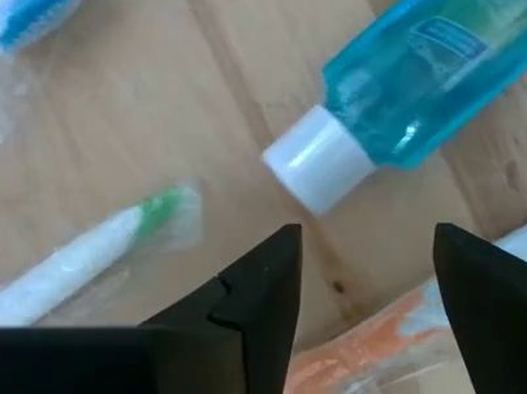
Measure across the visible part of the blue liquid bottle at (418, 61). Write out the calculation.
True size ≈ 3.4 cm
Edge pixels: (380, 17), (468, 119)
Size in pixels = √((468 - 380)² + (119 - 17)²) = 135 px
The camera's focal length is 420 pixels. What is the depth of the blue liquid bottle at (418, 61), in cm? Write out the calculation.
Depth = focal length · true size / size in pixels = 420 · 3.4 / 135 = 10.6 cm
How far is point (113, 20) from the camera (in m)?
0.12
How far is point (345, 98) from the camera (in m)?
0.10
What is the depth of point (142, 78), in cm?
11.8
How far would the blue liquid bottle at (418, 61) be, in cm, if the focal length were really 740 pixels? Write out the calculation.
Depth = focal length · true size / size in pixels = 740 · 3.4 / 135 = 18.6 cm
